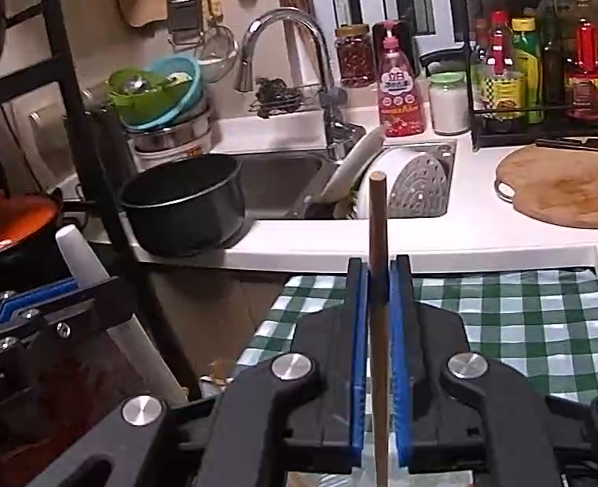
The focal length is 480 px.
What's the spatial distance between the spot at pixel [252, 413] and the spot at pixel [406, 130]? Report lengths in inches.
43.7 inches
Give me the depth of the round cutting board. Report lengths in inches.
27.2 inches
What's the camera depth reading for the spot at pixel [111, 318]? Report lengths in inches.
7.0 inches
Where in the image do you see a single wooden chopstick, and how far from the camera (in inches)?
[378, 255], 4.8 inches
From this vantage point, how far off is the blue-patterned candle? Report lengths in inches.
not in the image
